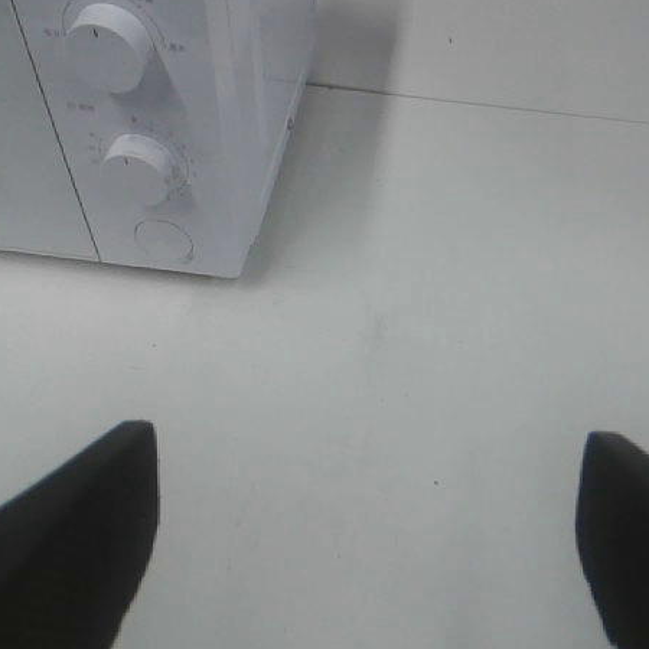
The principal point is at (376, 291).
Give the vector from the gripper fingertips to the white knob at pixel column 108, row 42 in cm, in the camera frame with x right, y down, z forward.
-11.9, -14.1, 20.2
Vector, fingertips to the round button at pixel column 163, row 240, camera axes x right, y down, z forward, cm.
-13.0, -6.1, 31.8
